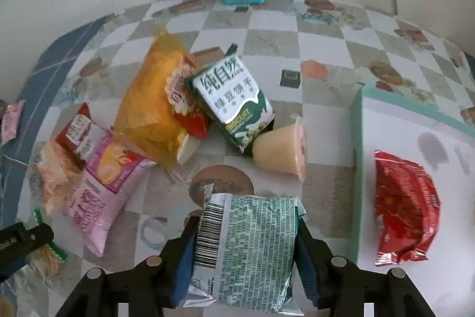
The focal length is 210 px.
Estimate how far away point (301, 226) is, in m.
0.100
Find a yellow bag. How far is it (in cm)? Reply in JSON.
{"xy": [154, 102], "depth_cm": 13.2}
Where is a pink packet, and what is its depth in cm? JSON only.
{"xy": [99, 198], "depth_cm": 13.9}
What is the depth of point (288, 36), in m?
0.231
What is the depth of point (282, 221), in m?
0.101
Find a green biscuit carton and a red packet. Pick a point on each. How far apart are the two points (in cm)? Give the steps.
Green biscuit carton: pixel (236, 95), depth ≈ 14.5 cm
Red packet: pixel (408, 208), depth ≈ 11.5 cm
Offset in the image plane ≈ 14.7 cm
Depth offset = 14.5 − 11.5 = 3.0 cm
Straight-line distance = √(offset in the image plane² + depth offset²) = √(14.7² + 3.0²) = 15.0 cm
